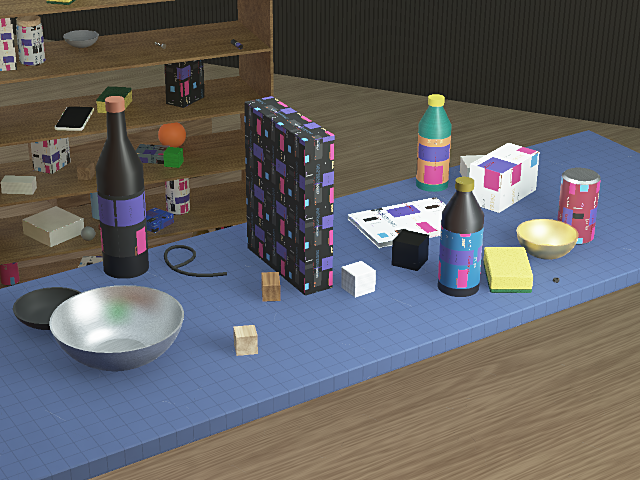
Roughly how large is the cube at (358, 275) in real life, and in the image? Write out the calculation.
Real size ≈ 5.6 cm
Edges: (358, 262), (358, 296)
Size in the image = 296 - 262 = 34 px
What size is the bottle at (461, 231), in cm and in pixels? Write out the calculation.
Real size ≈ 19.7 cm
Edges: (458, 296), (465, 177)
Size in the image = √((465 - 458)² + (296 - 177)²) = 119 px
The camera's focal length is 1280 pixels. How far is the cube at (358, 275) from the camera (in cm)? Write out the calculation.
Depth = focal length × real size / size in the image = 1280 × 5.6 / 34 = 210.8 cm
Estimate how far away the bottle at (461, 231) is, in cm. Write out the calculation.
Depth = focal length × real size / size in the image = 1280 × 19.7 / 119 = 211.9 cm
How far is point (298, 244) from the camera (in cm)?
205.3
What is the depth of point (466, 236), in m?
2.027
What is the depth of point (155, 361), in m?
1.898
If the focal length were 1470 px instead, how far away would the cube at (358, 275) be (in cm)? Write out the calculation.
Depth = focal length × real size / size in the image = 1470 × 5.6 / 34 = 242.1 cm
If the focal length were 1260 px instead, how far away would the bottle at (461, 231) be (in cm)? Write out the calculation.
Depth = focal length × real size / size in the image = 1260 × 19.7 / 119 = 208.6 cm
